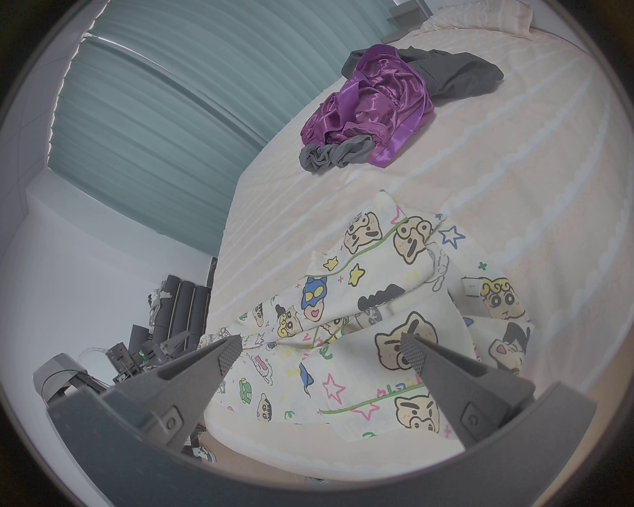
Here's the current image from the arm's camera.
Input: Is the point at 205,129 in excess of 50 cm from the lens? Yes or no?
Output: yes
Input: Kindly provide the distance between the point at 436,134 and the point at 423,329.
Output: The direct distance between the point at 436,134 and the point at 423,329 works out to 28 cm.
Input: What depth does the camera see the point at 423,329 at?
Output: The depth of the point at 423,329 is 11 cm.
